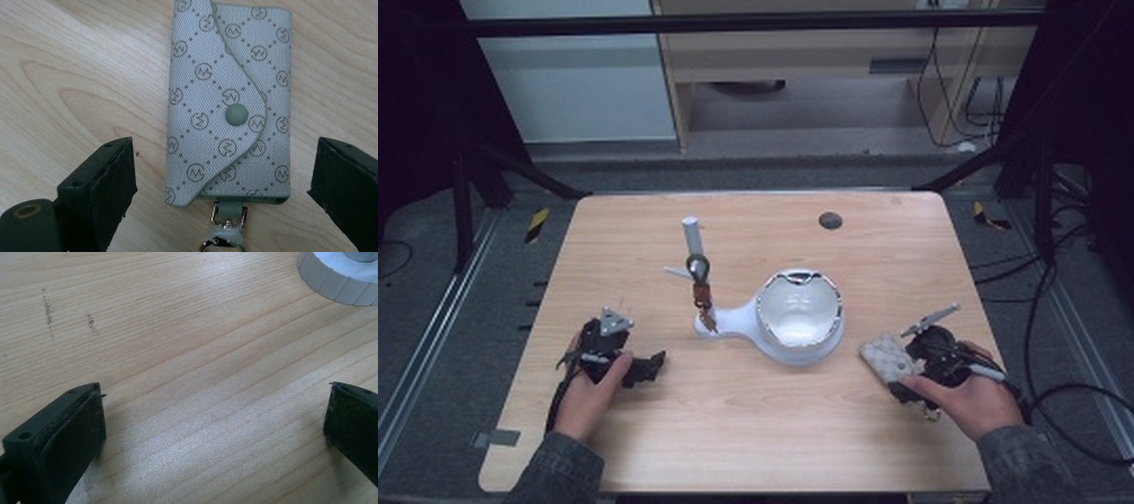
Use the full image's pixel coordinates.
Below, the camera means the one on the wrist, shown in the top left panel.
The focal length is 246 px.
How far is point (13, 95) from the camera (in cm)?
14.0
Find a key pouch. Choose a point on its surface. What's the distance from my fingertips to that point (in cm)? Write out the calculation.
Where the fingertips would meet: at (222, 148), depth ≈ 11.2 cm
Key pouch: at (230, 107), depth ≈ 11.5 cm
Ahead = object depth - fingertip depth = 11.5 - 11.2 = 0.3 cm
Right of the fingertips ≈ 0.4 cm
Down from the fingertips ≈ -1.9 cm
Straight-line distance = √(ahead² + right² + down²) = √(0.3² + 0.4² + (-1.9)²) = 2.0 cm
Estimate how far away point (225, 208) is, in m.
0.127
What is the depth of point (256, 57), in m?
0.125
